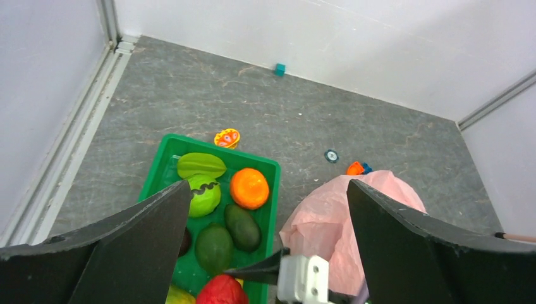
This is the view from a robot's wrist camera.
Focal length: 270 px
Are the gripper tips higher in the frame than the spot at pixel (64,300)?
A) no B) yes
B)
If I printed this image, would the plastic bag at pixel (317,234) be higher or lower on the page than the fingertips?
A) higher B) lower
B)
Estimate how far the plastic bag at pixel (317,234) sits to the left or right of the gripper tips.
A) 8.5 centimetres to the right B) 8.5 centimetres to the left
A)
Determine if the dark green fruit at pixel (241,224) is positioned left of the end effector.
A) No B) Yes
B)
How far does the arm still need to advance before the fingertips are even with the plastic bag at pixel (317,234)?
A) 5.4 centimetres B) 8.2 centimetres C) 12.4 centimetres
C)
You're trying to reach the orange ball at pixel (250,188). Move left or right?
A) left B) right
A)
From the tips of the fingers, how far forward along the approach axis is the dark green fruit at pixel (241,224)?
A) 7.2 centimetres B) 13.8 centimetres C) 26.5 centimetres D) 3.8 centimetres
B)
